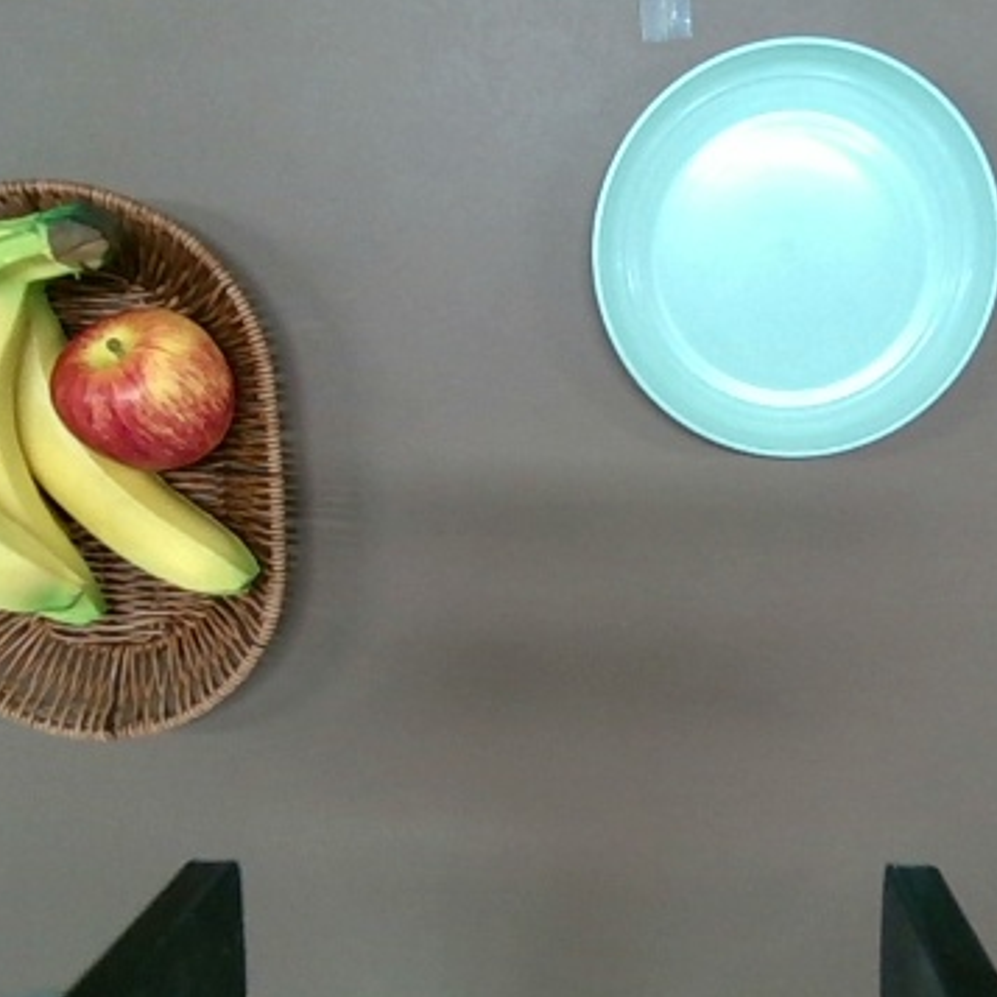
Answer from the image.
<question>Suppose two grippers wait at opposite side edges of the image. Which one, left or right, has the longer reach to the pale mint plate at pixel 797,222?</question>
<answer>left</answer>
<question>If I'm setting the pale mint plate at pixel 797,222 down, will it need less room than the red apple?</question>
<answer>no</answer>
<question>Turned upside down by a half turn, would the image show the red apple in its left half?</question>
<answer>no</answer>
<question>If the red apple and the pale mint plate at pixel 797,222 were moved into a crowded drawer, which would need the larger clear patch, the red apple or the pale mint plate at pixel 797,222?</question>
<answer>the pale mint plate</answer>
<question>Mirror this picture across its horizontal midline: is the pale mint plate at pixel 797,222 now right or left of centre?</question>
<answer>right</answer>
